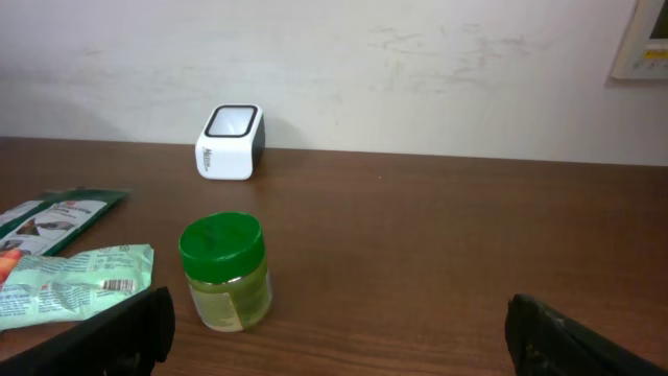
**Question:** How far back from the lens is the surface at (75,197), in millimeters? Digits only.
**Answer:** 473

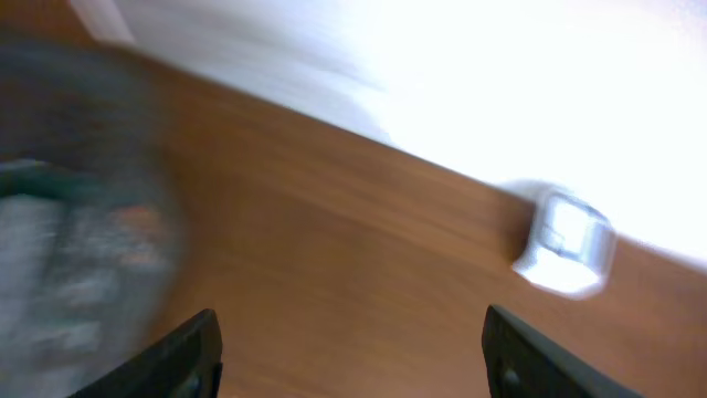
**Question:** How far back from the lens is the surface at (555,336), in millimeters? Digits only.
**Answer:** 526

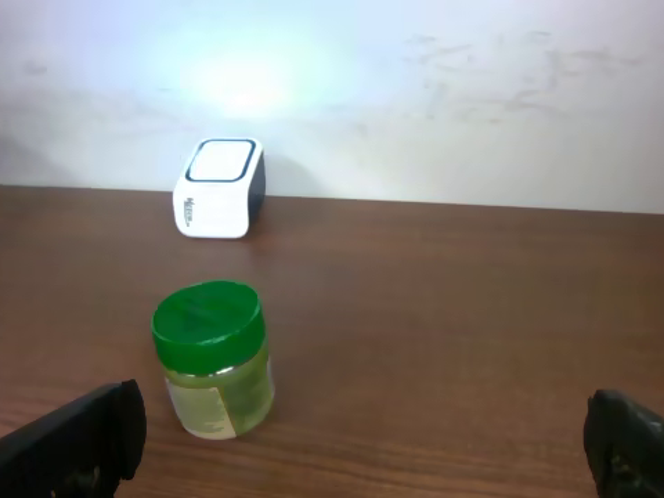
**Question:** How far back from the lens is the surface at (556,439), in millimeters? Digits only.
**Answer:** 282

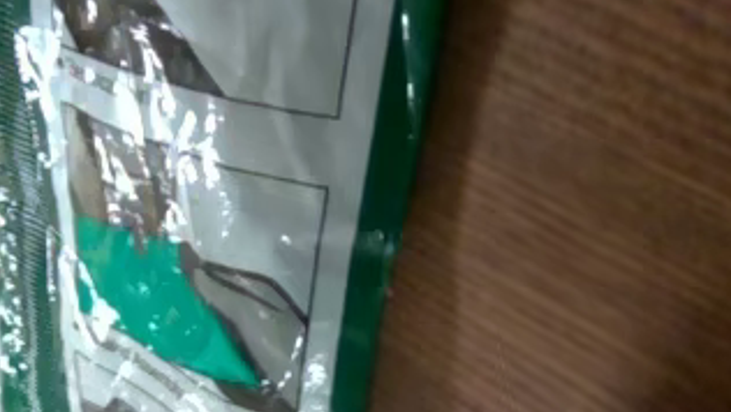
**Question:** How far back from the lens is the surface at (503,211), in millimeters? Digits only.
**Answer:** 103

